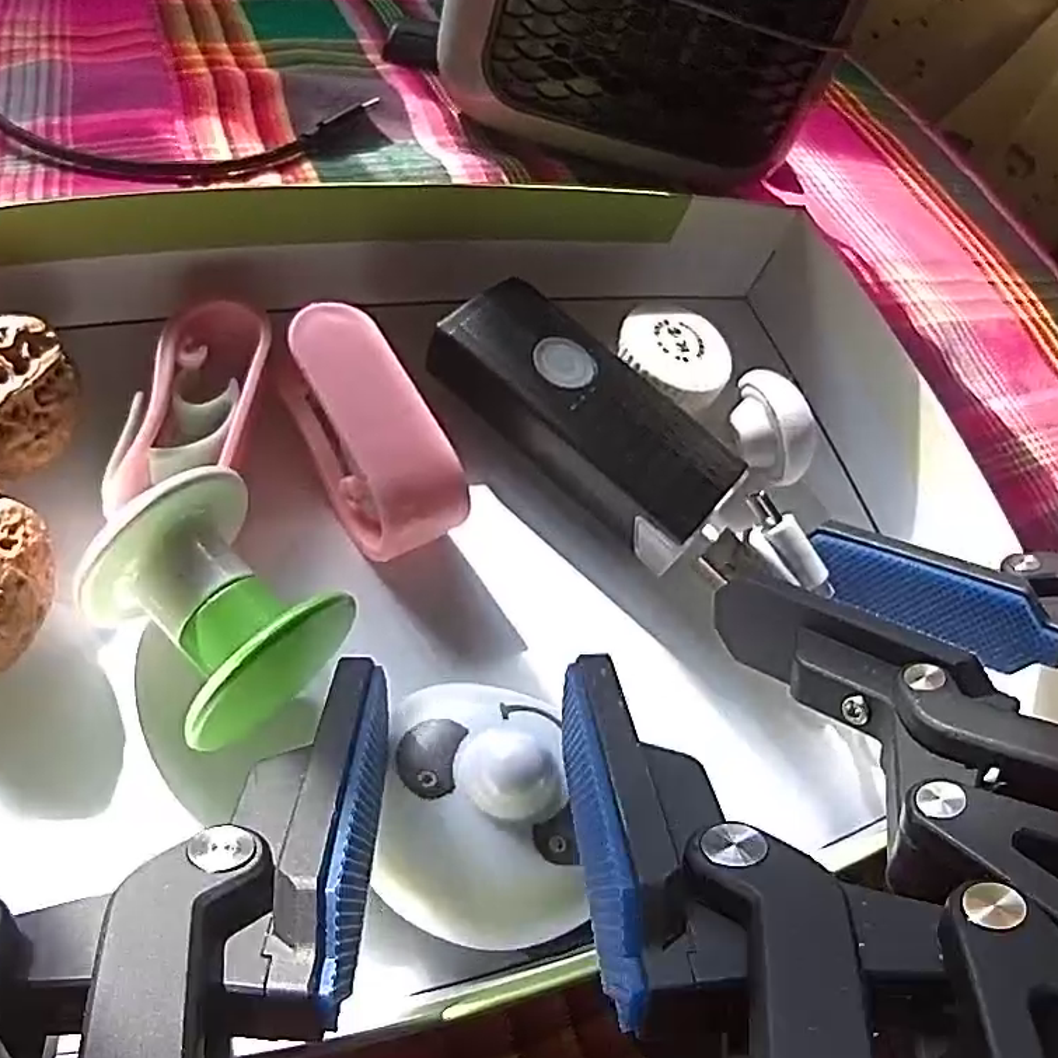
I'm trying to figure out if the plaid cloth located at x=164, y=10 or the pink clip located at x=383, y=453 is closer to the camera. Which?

The pink clip, by the look of it.

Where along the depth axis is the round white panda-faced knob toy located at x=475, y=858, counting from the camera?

Somewhere near 0.102 meters.

